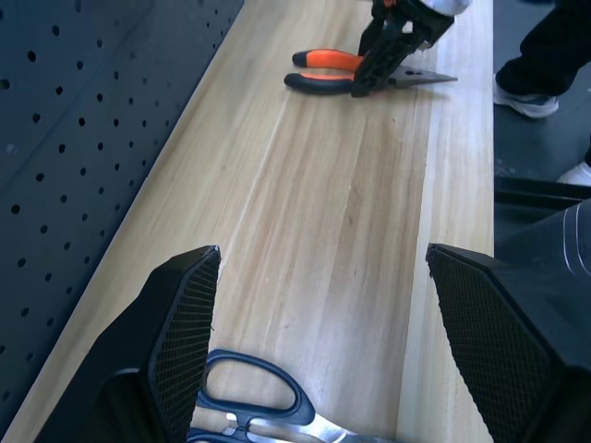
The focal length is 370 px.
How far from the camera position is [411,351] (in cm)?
23.9

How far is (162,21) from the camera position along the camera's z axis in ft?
0.961

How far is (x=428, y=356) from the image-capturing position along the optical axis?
23.6 centimetres

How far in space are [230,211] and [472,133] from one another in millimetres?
223

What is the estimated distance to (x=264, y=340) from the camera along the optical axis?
0.251 meters

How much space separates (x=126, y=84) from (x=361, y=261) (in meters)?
0.220

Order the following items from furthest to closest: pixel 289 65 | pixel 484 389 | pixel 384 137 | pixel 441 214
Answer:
pixel 289 65, pixel 384 137, pixel 441 214, pixel 484 389

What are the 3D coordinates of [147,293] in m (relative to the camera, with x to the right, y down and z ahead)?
(-0.030, 0.014, 0.072)

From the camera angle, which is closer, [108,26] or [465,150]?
[108,26]

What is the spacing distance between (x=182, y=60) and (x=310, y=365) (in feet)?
0.951

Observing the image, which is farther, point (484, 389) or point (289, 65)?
point (289, 65)

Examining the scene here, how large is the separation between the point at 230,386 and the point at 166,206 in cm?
15.5

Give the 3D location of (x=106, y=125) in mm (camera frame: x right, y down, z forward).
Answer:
(-136, -70, 260)

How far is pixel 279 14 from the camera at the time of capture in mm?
423

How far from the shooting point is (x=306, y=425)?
22.1cm

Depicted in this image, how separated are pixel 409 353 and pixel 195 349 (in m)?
0.196

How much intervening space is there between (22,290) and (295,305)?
17.5cm

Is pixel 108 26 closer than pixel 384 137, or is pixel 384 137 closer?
pixel 108 26

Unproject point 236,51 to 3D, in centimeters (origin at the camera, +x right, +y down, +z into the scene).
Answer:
(-6.4, -18.8, 39.6)

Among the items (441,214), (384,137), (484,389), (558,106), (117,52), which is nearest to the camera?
(484,389)

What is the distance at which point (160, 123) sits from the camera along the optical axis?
325mm

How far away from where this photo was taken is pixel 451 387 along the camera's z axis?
0.745 feet

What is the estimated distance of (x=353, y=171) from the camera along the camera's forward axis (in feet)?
1.019
